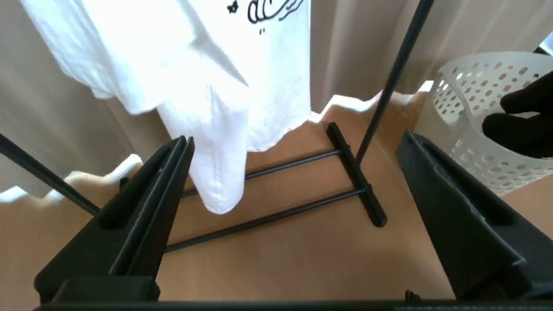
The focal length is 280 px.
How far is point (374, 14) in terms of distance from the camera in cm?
80.7

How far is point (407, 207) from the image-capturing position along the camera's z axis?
3.013ft

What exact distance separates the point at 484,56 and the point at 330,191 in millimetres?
619

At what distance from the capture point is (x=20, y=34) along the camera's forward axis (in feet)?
1.70

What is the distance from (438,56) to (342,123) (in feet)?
1.42

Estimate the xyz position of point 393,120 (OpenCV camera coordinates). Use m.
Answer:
(0.474, -0.143, 1.126)

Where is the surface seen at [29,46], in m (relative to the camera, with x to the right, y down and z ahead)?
(-0.476, -0.214, 0.541)

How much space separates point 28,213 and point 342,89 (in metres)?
1.15

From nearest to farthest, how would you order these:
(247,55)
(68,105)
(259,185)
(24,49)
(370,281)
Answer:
1. (247,55)
2. (24,49)
3. (68,105)
4. (370,281)
5. (259,185)

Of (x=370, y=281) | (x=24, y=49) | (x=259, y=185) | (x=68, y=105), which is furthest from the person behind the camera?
(x=259, y=185)

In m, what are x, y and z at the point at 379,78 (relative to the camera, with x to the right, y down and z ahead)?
(0.387, -0.289, 1.040)

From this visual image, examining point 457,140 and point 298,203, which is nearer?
point 457,140

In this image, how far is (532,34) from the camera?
1.14 meters

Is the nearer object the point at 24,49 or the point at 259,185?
the point at 24,49

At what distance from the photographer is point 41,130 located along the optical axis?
700 mm

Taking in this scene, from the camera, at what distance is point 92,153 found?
83.0 cm

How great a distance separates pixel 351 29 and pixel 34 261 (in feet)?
3.85

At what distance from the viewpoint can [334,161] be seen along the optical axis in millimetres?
1011

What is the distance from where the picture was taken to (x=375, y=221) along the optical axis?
88.2cm

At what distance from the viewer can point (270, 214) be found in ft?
2.98

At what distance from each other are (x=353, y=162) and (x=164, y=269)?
68.7 cm

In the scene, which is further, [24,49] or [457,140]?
[457,140]

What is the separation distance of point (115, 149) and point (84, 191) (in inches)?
7.95
